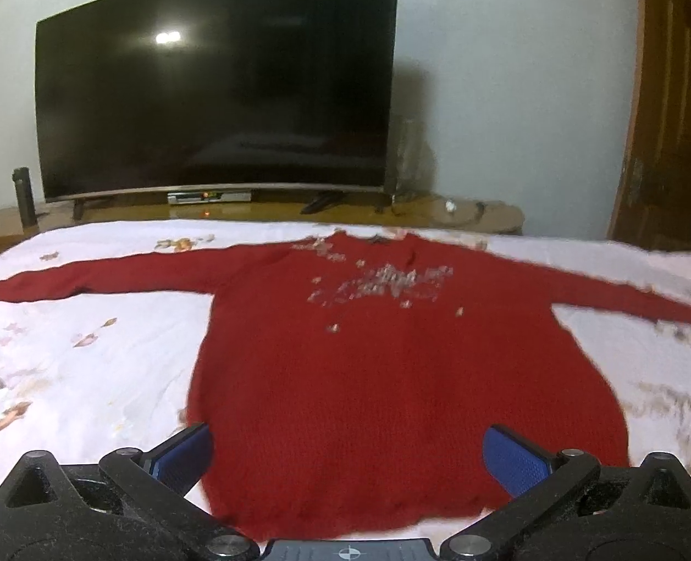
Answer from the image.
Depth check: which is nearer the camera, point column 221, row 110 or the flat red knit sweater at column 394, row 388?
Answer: flat red knit sweater at column 394, row 388
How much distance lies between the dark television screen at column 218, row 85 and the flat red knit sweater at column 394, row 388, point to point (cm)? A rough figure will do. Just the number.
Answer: 108
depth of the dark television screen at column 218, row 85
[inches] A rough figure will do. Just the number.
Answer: 43
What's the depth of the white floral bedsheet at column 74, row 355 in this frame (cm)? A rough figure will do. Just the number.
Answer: 39
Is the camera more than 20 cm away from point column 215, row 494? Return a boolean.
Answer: True
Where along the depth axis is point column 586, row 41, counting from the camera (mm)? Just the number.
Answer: 1211
